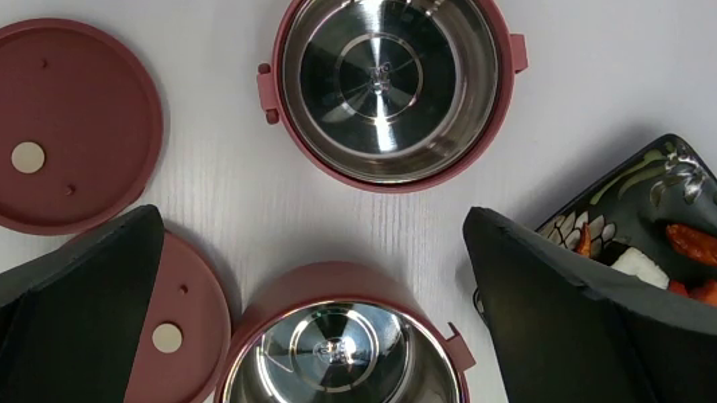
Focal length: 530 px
What's the lateral misalignment of the food near (x=634, y=262) relative to the jaws?
A: 0.21 m to the left B: 0.21 m to the right
Answer:
B: 0.21 m to the right
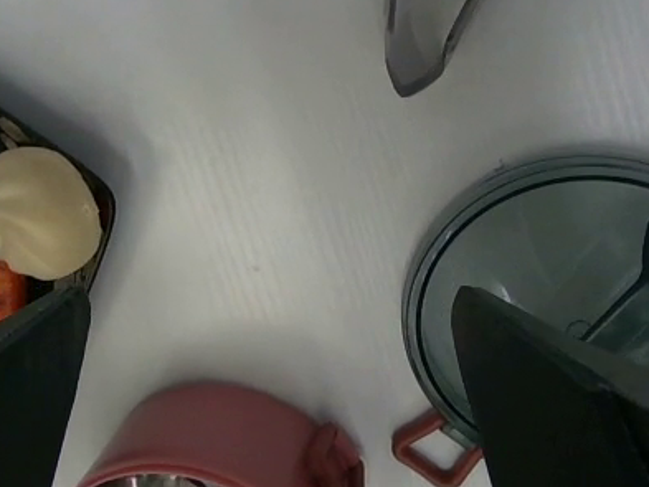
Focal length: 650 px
What's the lateral misalignment of the food near (x=35, y=208) relative to the jaws?
A: 0.09 m to the left B: 0.09 m to the right
Answer:
A: 0.09 m to the left
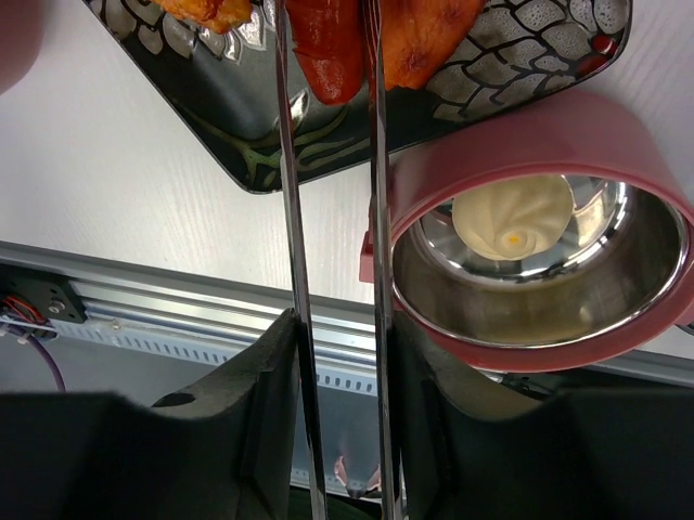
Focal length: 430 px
What's the lateral misalignment of the black plate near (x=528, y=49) relative to the jaws?
A: 0.07 m to the right B: 0.07 m to the left
Answer:
A: 0.07 m to the right
